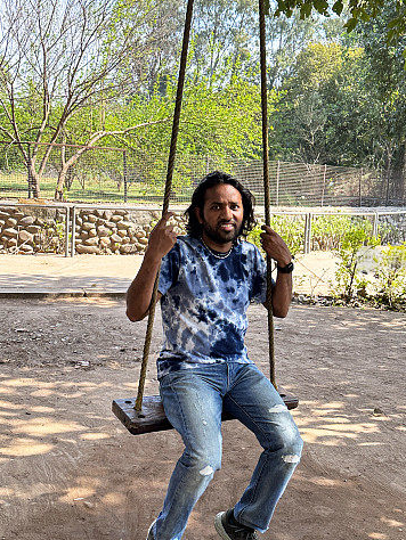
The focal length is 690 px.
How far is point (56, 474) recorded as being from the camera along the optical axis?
3.57 m

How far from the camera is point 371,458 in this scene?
395 centimetres

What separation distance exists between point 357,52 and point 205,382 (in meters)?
38.6

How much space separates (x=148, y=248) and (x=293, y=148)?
3607 centimetres

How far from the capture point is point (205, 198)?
289 centimetres

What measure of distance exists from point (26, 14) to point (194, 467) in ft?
55.9

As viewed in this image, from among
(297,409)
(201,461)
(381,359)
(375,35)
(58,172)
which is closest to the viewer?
(201,461)

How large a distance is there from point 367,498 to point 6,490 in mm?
1782

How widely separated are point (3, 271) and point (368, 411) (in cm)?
758

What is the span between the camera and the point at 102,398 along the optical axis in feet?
15.7

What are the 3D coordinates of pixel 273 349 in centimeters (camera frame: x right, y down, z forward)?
(31, 35, 306)

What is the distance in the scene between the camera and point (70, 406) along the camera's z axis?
461cm

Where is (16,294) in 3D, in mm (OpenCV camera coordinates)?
(-2376, 311, 8812)

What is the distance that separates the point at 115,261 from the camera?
1312cm

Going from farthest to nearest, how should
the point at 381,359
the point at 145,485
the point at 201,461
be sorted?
the point at 381,359 → the point at 145,485 → the point at 201,461

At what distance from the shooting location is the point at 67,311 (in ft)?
25.4

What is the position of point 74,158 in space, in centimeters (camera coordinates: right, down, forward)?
(-333, -289, 1788)

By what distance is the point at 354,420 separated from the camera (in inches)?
179

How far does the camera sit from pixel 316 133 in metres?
37.4

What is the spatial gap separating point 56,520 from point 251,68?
59.7 feet

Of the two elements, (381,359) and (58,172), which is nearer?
(381,359)

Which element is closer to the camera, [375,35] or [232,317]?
[232,317]

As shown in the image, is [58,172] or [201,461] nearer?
[201,461]
